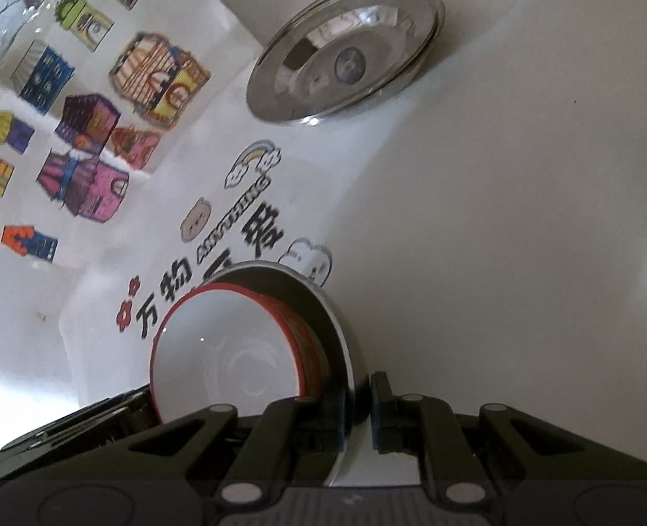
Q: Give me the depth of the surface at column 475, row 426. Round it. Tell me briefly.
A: That's 0.08m.
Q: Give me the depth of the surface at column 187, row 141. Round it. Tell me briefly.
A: That's 0.38m.
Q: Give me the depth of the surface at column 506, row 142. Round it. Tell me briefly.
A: That's 0.19m.
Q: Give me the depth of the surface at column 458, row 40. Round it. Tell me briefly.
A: That's 0.23m.
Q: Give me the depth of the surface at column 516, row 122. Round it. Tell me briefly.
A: That's 0.19m.
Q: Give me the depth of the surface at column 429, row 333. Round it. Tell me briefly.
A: That's 0.18m.
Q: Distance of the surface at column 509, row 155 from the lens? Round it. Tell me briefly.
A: About 0.18m.
